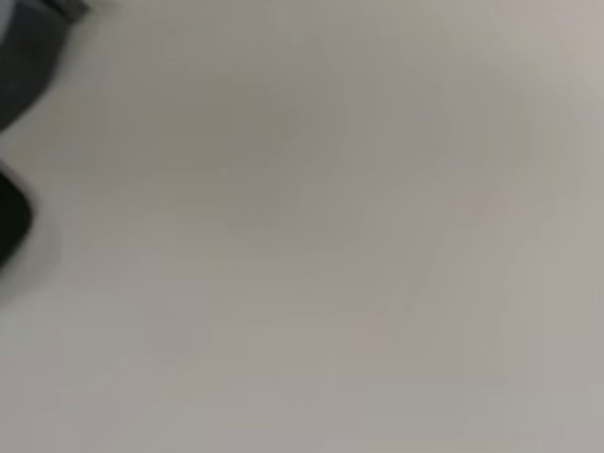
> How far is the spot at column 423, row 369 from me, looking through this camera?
34.5 centimetres.
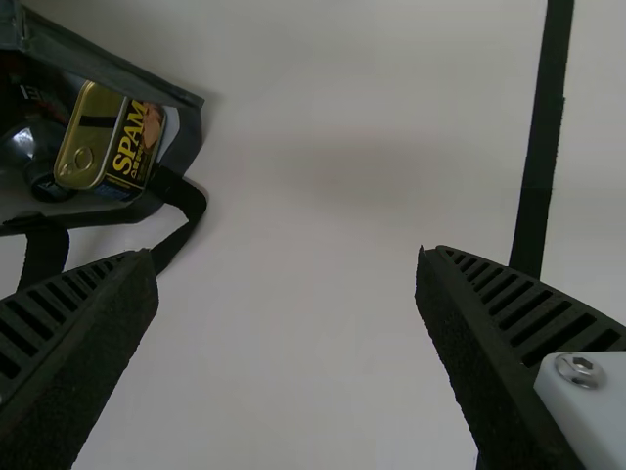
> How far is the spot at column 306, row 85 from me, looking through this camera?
33.0 centimetres.
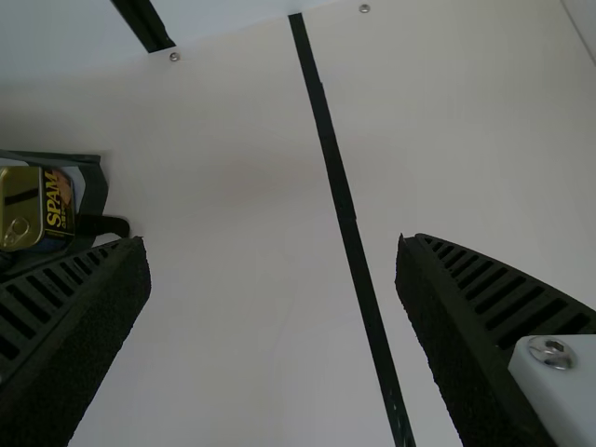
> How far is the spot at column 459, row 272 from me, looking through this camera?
9.4 centimetres.
